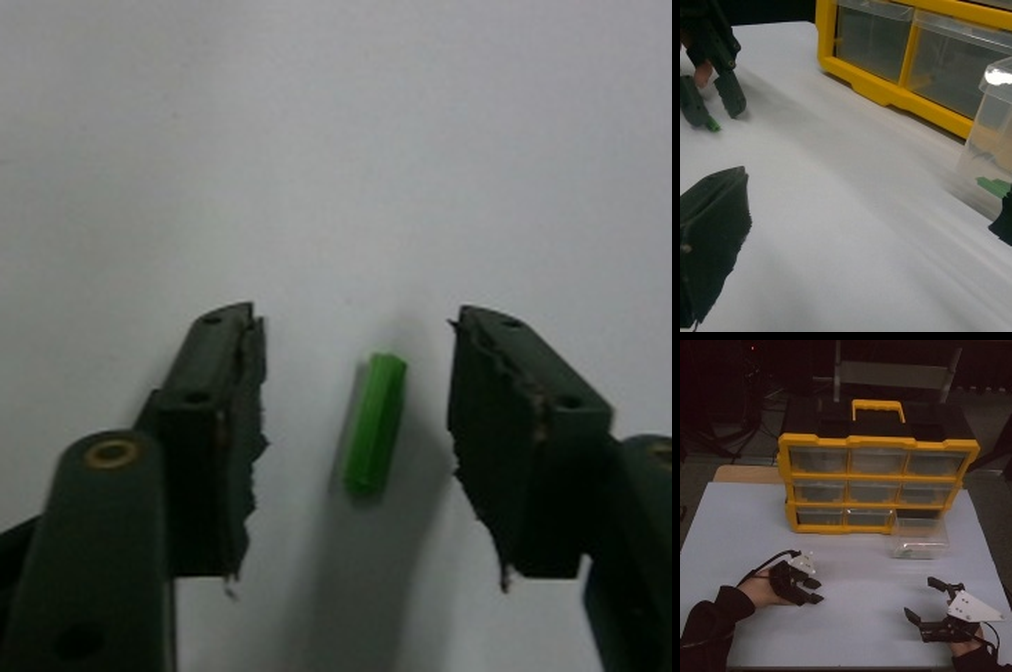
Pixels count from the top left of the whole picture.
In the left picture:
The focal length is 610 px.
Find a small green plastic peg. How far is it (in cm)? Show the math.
Position in the image: (376, 424)
Edge pixels: (360, 498), (391, 356)
Apparent size = √((391 - 360)² + (498 - 356)²) = 145 px
Physical size ≈ 2.6 cm
Distance from the camera = focal length × physical size / apparent size = 610 × 2.6 / 145 = 10.9 cm
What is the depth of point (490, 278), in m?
0.127
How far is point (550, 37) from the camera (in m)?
0.154
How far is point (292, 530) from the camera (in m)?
0.104
